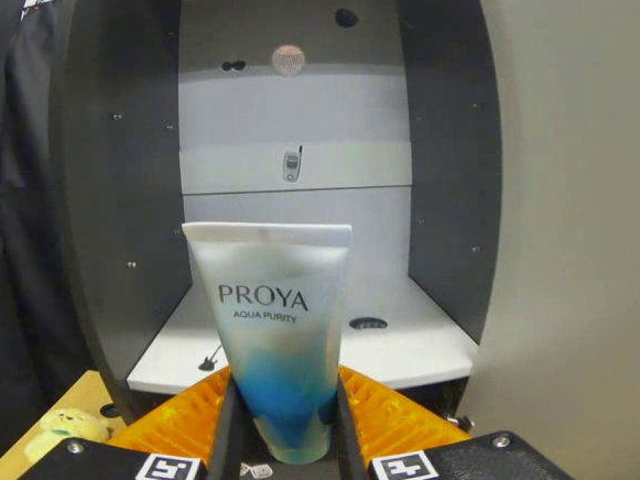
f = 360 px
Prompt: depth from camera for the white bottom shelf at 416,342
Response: I'd say 35 cm.

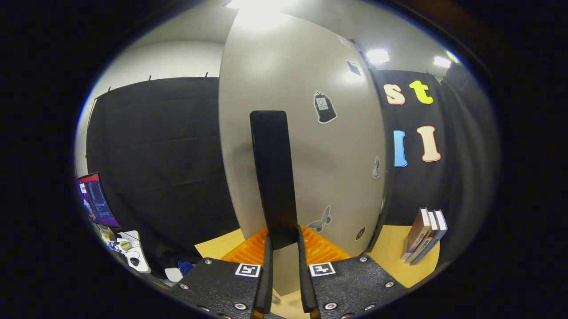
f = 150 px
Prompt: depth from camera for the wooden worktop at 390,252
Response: I'd say 40 cm.

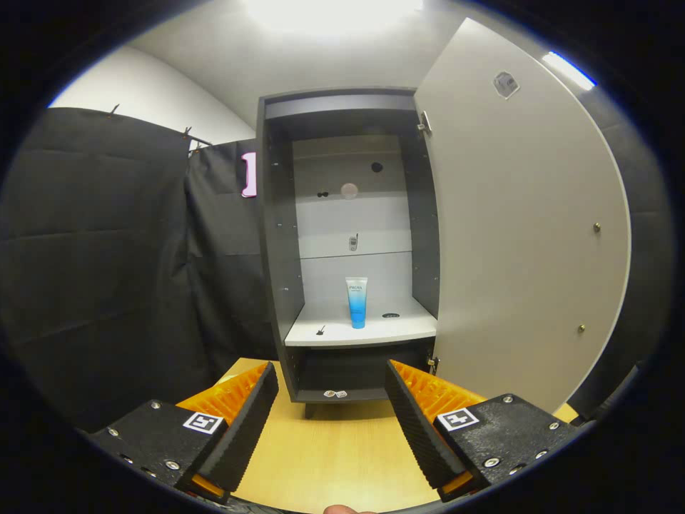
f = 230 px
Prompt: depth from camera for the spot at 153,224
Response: I'd say 77 cm.

